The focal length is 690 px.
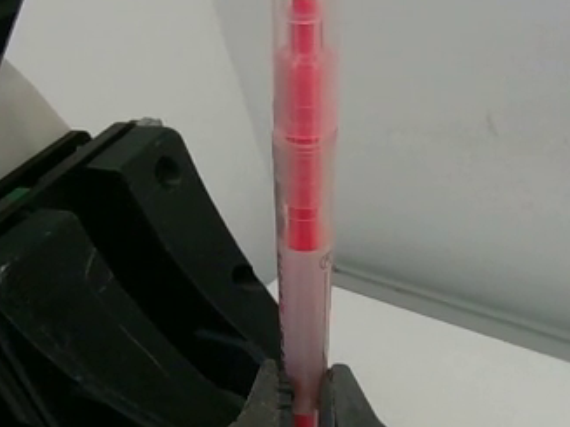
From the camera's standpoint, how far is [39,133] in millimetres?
165

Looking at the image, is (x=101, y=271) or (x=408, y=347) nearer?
(x=101, y=271)

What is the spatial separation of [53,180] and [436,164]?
634 millimetres

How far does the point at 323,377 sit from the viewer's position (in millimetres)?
130

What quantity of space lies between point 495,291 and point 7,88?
27.22 inches

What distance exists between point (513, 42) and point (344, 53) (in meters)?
0.209

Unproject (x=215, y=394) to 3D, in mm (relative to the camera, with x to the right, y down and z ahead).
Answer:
(-16, 41, 153)

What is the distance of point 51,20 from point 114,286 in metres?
0.682

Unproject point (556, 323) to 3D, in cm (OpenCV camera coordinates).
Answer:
(29.6, 11.9, 72.4)

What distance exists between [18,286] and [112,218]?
35 millimetres

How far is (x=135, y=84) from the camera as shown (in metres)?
0.831

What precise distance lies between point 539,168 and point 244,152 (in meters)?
0.427

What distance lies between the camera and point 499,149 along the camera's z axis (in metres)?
0.677

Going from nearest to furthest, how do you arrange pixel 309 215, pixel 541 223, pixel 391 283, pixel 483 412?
pixel 309 215
pixel 483 412
pixel 541 223
pixel 391 283

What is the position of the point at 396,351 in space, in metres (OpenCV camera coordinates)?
(0.120, 0.148, 0.721)

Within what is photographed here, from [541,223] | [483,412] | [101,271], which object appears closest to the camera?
[101,271]

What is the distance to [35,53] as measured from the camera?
2.462 ft

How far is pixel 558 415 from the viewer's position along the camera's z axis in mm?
585

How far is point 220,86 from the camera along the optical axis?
91.2 centimetres

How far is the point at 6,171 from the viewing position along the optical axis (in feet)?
0.517

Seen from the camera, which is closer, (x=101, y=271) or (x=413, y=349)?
(x=101, y=271)

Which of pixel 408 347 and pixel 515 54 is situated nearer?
pixel 515 54

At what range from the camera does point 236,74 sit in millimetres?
922
